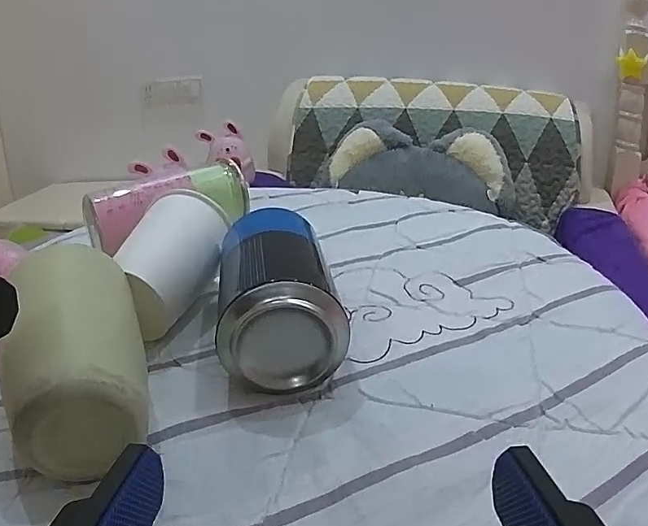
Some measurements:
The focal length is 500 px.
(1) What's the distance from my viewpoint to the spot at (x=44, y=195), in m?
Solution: 1.61 meters, roughly.
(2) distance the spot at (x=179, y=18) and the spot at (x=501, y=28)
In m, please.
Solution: My estimate is 0.90 meters.
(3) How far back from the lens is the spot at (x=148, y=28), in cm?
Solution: It's 138 centimeters away.
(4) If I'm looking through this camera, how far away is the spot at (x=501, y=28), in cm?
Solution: About 108 centimeters from the camera.
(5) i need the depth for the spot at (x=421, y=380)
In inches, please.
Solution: Depth: 10 inches.
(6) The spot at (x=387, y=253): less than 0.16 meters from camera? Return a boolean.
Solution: false
